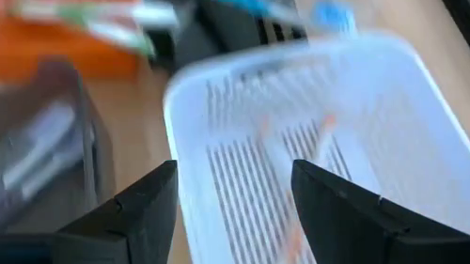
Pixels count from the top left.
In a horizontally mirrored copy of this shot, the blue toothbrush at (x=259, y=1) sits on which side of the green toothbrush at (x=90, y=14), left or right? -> Left
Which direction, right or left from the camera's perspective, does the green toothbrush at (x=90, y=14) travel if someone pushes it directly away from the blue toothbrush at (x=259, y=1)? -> Left
